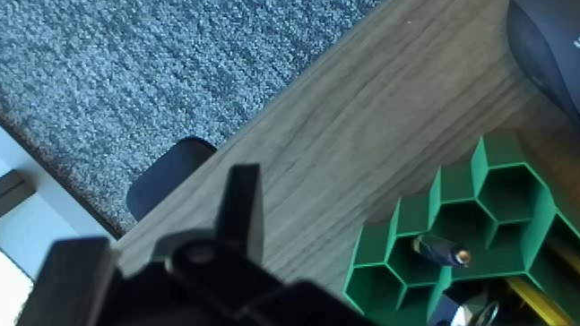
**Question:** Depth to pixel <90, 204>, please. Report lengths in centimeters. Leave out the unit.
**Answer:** 125.7

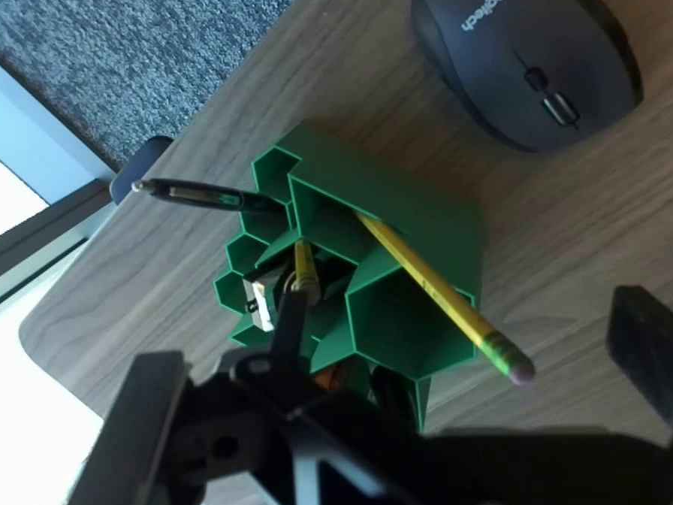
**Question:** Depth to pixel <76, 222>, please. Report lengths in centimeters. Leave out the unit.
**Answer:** 114.8

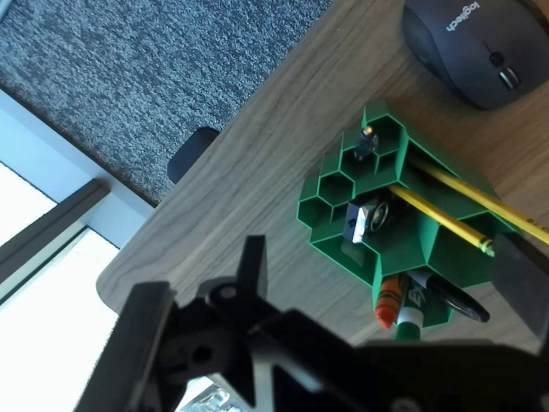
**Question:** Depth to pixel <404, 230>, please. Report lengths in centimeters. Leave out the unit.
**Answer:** 28.2

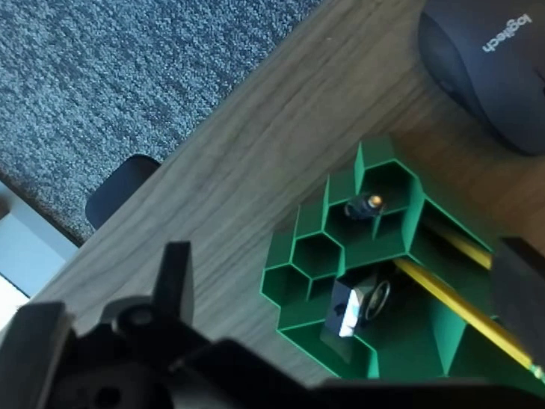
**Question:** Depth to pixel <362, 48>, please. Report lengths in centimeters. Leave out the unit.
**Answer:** 27.9

